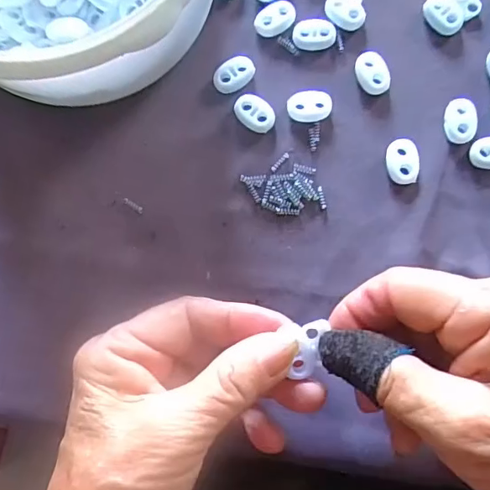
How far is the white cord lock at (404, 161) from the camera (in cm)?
24.6
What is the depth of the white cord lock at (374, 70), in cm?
25.3
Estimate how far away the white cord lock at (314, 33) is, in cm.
25.7
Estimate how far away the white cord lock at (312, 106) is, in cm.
25.3
